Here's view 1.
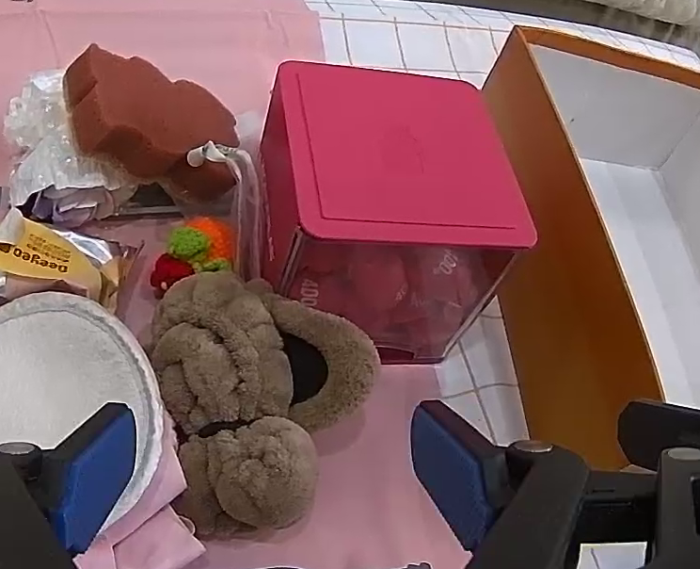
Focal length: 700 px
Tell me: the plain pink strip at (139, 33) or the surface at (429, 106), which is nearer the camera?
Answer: The surface at (429, 106) is in front.
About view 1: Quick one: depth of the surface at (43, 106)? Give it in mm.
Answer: Roughly 383 mm.
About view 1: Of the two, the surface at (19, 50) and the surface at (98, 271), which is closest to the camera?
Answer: The nearer one is the surface at (98, 271).
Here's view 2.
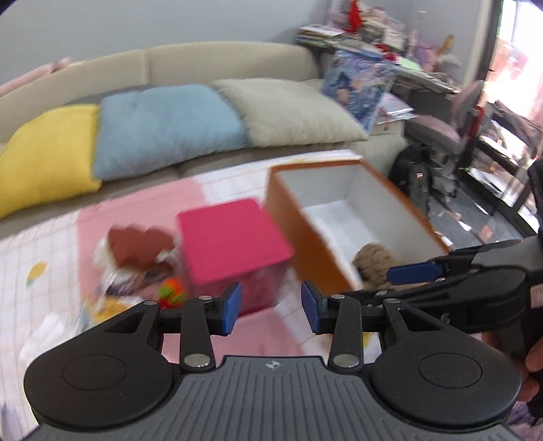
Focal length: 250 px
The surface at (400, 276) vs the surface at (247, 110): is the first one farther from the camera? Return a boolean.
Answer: False
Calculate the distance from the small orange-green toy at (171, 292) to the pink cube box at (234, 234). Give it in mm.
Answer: About 120 mm.
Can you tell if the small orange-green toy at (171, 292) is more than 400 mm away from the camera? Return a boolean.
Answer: False
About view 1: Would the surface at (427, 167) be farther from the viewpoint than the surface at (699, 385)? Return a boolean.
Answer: False
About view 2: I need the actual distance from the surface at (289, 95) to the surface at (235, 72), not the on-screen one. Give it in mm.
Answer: Estimated: 556 mm.
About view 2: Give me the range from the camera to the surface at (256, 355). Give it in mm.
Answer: Roughly 306 mm.
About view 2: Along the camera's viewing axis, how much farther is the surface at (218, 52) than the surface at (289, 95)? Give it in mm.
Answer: 272 mm.
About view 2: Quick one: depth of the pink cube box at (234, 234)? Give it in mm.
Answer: The pink cube box at (234, 234) sits about 301 mm away.
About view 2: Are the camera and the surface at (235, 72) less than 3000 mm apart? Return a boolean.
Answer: True
